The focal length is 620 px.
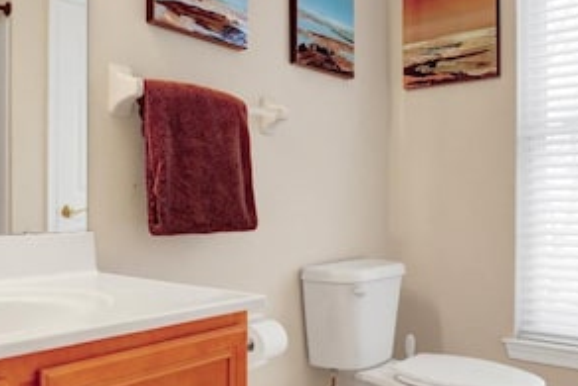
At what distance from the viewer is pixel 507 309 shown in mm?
2438

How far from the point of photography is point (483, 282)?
2488 millimetres

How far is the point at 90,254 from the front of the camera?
146cm

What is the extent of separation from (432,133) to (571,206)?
58cm

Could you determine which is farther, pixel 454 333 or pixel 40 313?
pixel 454 333

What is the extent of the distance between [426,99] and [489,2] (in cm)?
42

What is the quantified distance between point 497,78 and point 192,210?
1443 mm

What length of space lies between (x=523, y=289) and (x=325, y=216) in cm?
80

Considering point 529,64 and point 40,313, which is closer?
point 40,313

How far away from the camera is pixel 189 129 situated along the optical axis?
5.21 ft

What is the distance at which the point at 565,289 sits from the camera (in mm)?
2364

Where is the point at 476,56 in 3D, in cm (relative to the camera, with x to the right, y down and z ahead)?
(70, -52, 250)

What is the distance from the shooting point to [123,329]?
0.89 meters

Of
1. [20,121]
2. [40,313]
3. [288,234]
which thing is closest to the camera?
[40,313]

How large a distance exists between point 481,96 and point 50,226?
1757 millimetres

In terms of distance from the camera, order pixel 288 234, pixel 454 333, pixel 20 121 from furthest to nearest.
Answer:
pixel 454 333, pixel 288 234, pixel 20 121

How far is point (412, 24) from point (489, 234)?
0.91 meters

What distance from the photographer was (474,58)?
2501 millimetres

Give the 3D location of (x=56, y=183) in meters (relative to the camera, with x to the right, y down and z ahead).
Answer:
(-0.56, -0.02, 1.42)

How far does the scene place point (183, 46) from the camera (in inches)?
69.1

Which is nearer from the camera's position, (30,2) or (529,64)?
(30,2)

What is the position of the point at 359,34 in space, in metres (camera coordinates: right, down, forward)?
(0.27, -0.63, 2.54)

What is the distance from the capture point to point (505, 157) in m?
2.45
